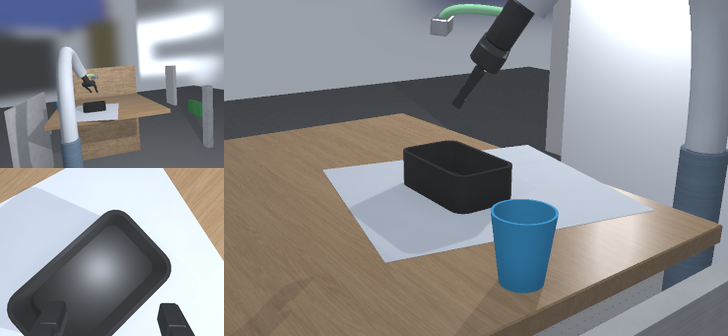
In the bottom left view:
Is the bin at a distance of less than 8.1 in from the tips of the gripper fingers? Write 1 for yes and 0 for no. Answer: 1
